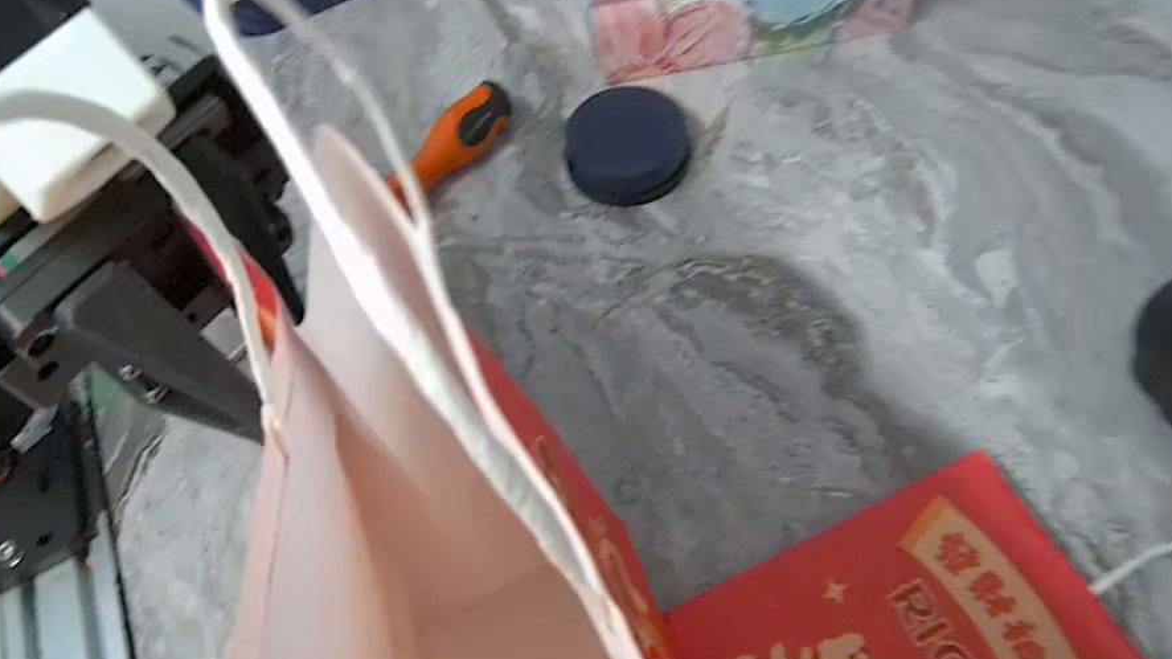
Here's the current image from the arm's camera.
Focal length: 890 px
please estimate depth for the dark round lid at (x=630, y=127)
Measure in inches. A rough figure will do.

about 22 inches

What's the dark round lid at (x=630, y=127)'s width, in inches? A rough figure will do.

about 3 inches

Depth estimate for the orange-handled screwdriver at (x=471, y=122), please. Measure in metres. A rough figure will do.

about 0.58 metres

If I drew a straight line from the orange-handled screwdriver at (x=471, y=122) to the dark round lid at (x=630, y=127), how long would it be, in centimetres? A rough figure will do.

about 10 centimetres

